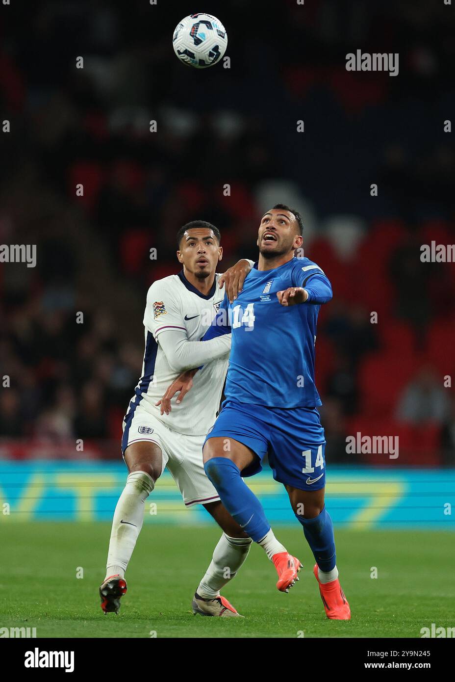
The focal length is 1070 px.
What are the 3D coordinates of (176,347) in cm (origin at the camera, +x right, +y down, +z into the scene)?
(-32, 4, 684)

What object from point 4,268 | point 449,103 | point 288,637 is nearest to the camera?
point 288,637

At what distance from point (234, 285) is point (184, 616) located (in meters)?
2.02

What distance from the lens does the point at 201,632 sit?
5410 mm

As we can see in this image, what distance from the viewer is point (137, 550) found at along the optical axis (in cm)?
1091

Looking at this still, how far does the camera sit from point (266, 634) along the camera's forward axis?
5.38 metres

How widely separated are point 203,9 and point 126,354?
7.95 meters

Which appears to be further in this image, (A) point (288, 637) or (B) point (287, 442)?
(B) point (287, 442)

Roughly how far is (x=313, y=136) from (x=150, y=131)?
10.8ft

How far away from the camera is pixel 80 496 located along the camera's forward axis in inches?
524

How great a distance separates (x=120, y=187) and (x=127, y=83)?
2.83 metres

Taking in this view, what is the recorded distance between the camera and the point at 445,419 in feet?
49.9

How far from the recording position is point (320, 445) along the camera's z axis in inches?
248

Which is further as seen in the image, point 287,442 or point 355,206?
point 355,206

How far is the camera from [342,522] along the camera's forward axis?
13305 mm

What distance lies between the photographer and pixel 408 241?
1770cm

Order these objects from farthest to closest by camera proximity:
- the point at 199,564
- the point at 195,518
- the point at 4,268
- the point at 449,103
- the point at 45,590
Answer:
the point at 449,103
the point at 4,268
the point at 195,518
the point at 199,564
the point at 45,590

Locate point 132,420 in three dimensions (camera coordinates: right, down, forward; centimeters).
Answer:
(-61, 51, 691)

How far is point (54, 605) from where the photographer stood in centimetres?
673

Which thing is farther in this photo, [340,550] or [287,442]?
[340,550]

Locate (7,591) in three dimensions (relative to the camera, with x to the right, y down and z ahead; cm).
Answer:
(-153, 174, 743)

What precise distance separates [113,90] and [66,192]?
2396mm

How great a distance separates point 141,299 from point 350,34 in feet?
23.3
